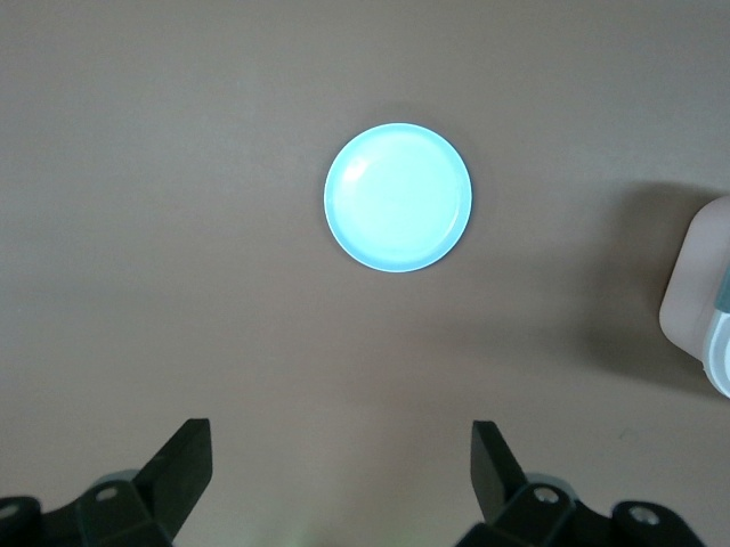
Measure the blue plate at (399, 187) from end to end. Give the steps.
Real size ~ 18.5 cm
Edges: (398, 123), (398, 271)
Size in the image = 271 - 123 = 148 px
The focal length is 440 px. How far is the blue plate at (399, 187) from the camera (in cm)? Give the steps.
Depth = focal length * real size / size in the image = 440 * 18.5 / 148 = 55.0 cm
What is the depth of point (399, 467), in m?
0.64
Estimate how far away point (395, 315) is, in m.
0.60
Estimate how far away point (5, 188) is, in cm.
60.9
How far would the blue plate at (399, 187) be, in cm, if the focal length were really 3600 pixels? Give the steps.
Depth = focal length * real size / size in the image = 3600 * 18.5 / 148 = 450.0 cm
